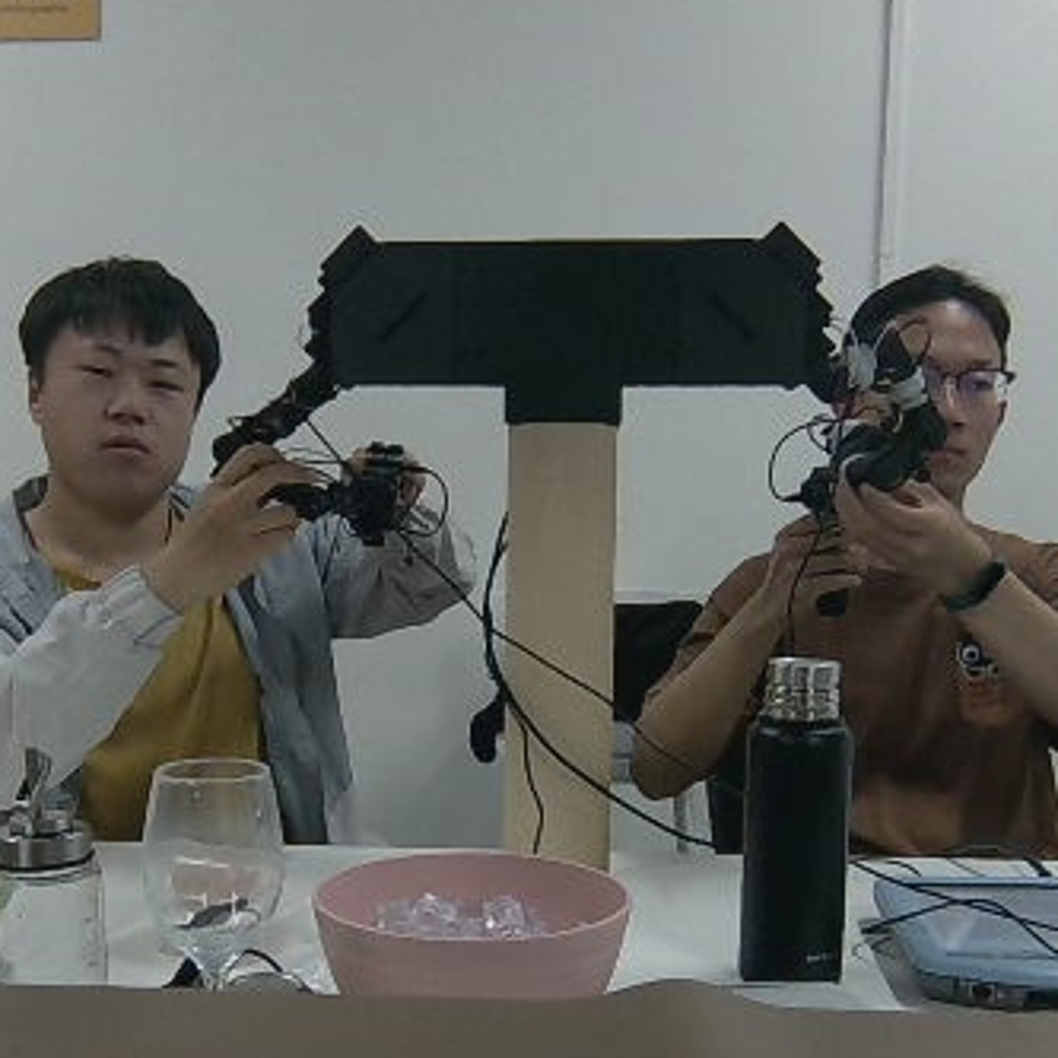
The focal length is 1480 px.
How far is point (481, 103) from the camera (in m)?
2.463
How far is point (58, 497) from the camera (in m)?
1.494
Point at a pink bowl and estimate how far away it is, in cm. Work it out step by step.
Location: (554, 951)
Opposite edges: (319, 924), (624, 924)
Apparent size = 624 - 319 = 305 px
Real size: about 17.6 cm
Distance from the camera = focal length * real size / apparent size = 1480 * 17.6 / 305 = 85.4 cm
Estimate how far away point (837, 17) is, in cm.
242.3
